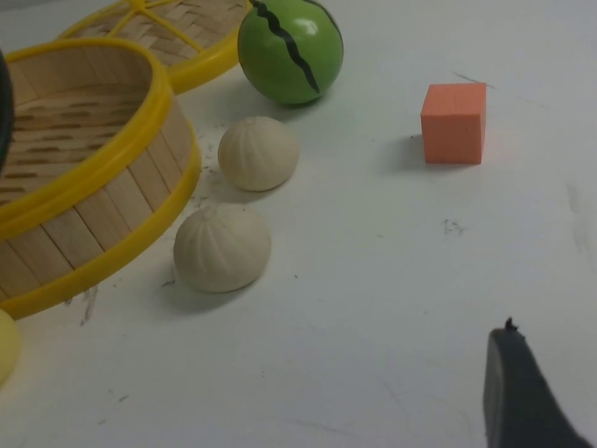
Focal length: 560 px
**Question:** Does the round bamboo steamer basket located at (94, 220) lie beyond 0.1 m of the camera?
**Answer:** Yes

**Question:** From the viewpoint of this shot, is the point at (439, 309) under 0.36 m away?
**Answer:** Yes

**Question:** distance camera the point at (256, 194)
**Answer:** 0.366 m

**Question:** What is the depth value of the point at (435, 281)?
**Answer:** 0.275 m

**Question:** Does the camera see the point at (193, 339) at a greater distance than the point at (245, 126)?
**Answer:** No

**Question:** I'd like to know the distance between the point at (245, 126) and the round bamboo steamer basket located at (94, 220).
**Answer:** 0.103 m

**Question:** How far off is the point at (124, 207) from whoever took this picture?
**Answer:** 0.330 m

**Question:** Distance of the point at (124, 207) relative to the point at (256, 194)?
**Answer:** 0.080 m

